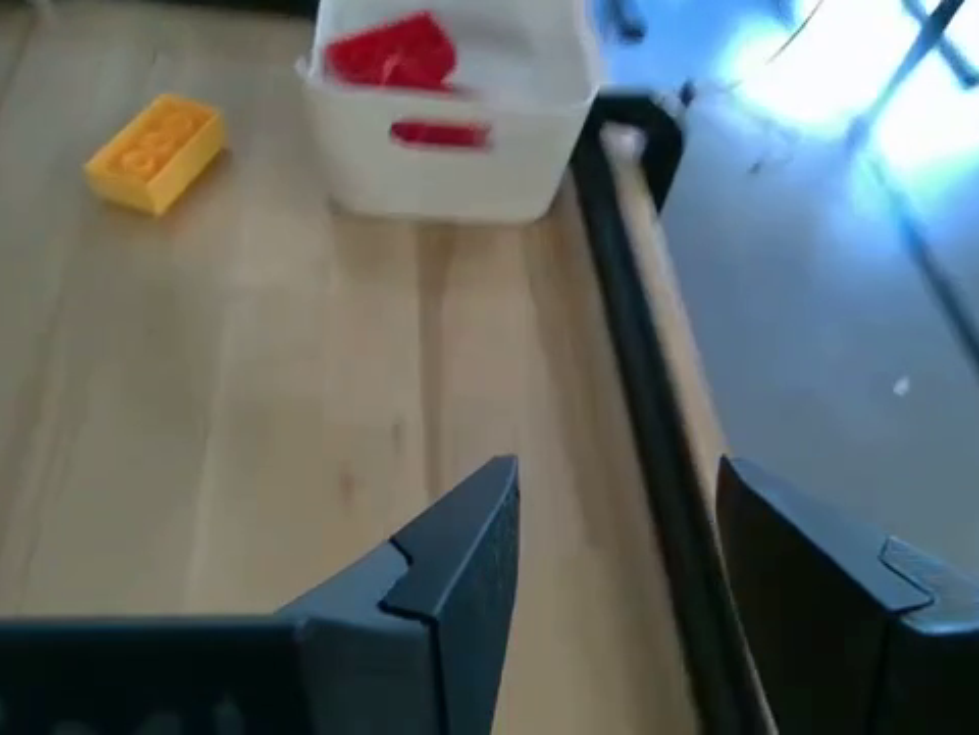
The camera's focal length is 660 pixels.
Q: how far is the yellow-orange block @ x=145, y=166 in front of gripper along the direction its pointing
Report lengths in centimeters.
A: 24.0
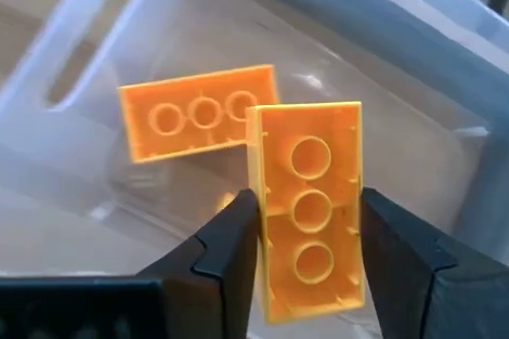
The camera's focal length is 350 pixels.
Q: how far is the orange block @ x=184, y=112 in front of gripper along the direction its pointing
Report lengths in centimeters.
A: 4.8
